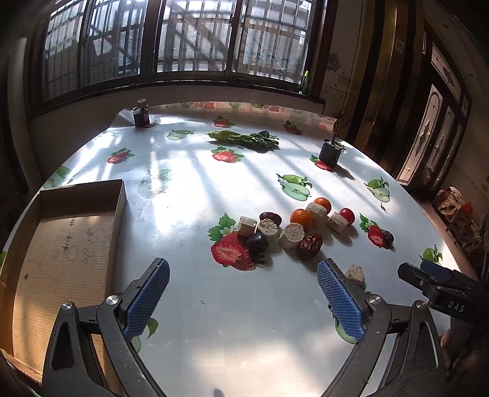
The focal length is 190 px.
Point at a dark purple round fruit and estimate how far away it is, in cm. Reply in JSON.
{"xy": [257, 244], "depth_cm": 22.4}
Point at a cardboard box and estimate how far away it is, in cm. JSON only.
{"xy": [89, 218], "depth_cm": 22.1}
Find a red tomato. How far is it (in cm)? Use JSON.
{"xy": [345, 213], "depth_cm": 28.7}
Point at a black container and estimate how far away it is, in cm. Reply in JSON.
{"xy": [332, 149], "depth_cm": 45.9}
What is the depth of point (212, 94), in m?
1.118
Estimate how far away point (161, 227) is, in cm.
24.4
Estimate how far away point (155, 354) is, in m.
0.121
